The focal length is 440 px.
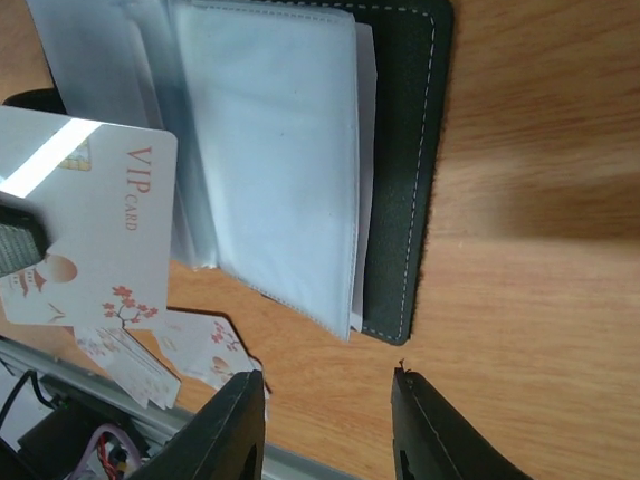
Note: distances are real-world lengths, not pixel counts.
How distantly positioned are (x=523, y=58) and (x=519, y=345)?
77 mm

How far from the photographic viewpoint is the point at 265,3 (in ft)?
0.331

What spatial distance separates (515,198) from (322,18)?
59 mm

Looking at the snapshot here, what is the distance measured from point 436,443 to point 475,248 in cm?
6.2

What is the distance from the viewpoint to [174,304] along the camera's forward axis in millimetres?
233

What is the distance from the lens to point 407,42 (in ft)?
0.302

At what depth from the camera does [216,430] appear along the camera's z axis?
2.65 inches

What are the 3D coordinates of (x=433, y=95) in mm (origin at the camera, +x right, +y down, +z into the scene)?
(25, -32, 96)

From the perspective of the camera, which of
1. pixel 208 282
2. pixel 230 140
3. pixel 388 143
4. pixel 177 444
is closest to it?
pixel 177 444

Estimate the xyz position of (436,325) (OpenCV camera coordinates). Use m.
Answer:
(0.036, 0.027, 0.137)

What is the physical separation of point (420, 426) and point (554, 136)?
2.51 inches

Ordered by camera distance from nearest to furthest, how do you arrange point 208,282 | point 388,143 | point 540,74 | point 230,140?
point 540,74 < point 388,143 < point 230,140 < point 208,282

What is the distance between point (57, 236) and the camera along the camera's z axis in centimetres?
13.7

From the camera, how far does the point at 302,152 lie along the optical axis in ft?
0.375

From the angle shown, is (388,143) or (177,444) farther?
(388,143)

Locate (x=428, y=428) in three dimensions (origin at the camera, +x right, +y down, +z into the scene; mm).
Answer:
(17, 30, 69)

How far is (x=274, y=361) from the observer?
206 millimetres

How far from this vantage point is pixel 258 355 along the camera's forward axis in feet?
0.696

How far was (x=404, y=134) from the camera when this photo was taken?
4.09 inches

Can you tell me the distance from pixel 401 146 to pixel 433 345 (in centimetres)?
6.9

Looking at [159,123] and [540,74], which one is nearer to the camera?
[540,74]

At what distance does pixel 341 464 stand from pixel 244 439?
0.168m
